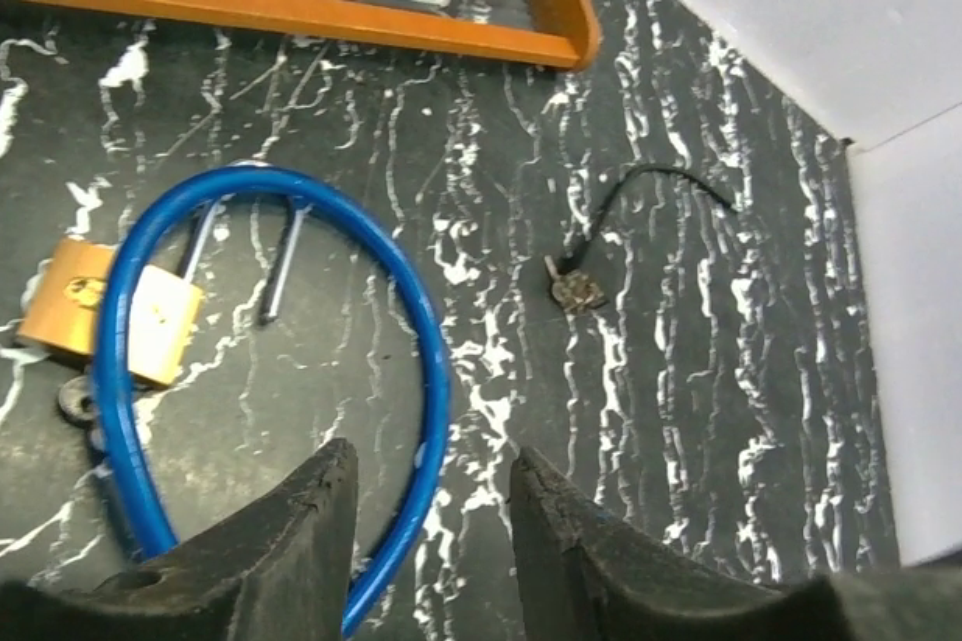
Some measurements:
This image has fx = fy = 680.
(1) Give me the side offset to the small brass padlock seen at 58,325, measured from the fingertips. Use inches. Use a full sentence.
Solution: The sideways correction needed to align the end effector with the small brass padlock seen at 58,325 is 5.6 inches left.
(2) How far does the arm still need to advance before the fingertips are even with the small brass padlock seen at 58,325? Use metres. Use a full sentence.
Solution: The forward offset of the small brass padlock seen at 58,325 from the gripper's fingertips along the gripper's axis is 0.093 metres.
